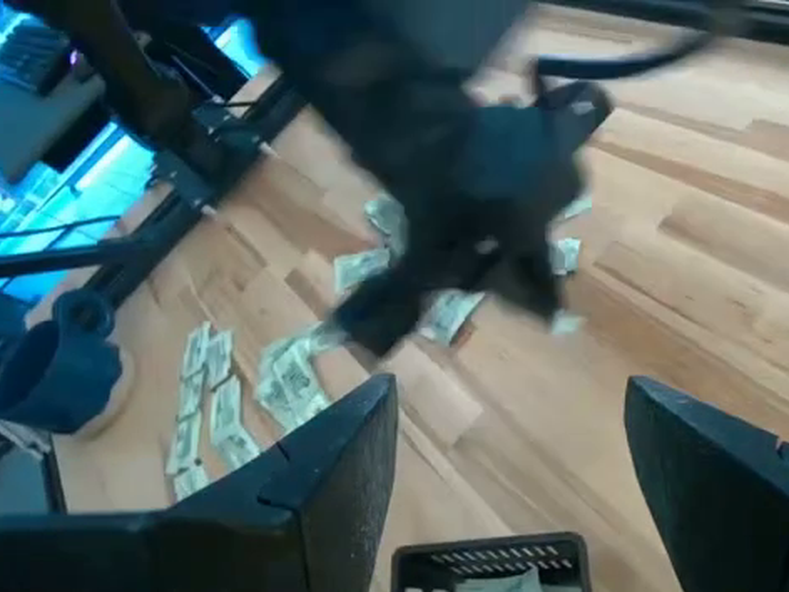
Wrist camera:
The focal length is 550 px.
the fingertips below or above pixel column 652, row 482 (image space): above
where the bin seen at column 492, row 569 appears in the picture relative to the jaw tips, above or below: below
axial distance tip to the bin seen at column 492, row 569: 142 mm
